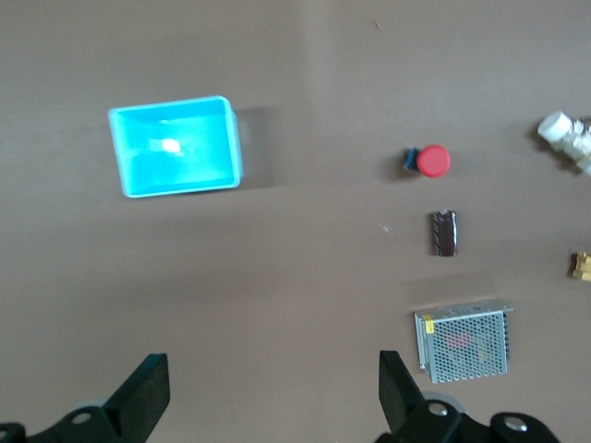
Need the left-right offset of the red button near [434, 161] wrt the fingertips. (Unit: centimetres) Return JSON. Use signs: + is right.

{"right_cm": 17.1}

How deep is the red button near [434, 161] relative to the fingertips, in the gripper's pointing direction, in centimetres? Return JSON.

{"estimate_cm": 27.1}

